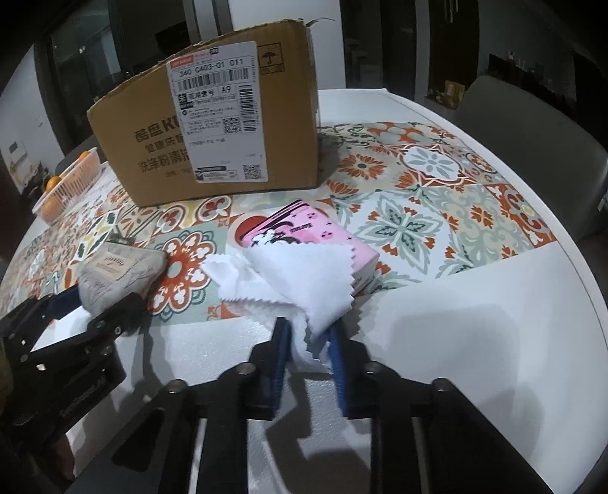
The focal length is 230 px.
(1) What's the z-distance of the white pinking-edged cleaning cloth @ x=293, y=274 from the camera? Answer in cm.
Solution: 12.0 cm
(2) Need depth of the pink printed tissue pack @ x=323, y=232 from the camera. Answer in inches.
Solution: 5.4 in
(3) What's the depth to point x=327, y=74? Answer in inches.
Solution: 41.0 in
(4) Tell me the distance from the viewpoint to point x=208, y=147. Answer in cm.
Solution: 17.3 cm
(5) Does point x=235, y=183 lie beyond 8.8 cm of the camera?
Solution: yep
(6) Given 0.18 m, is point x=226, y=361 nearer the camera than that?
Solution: yep
